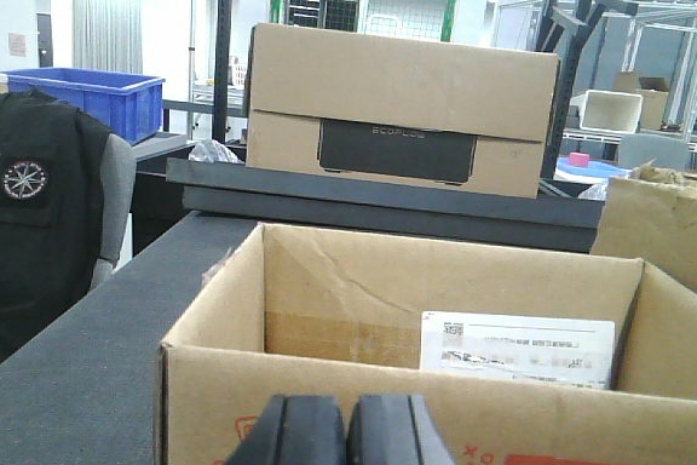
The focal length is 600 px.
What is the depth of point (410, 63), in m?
0.90
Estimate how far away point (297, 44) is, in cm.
88.8
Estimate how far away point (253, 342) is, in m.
0.34
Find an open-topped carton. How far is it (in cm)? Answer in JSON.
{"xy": [203, 400], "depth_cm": 19.8}
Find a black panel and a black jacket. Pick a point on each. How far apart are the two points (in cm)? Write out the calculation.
Black panel: at (398, 153), depth ≈ 93.6 cm
Black jacket: at (29, 217), depth ≈ 102.4 cm
Difference in the image plane ≈ 62.7 cm
Depth difference = 102.4 − 93.6 = 8.8 cm
Total distance = √(difference in the image plane² + depth difference²) = √(62.7² + 8.8²) = 63.3 cm
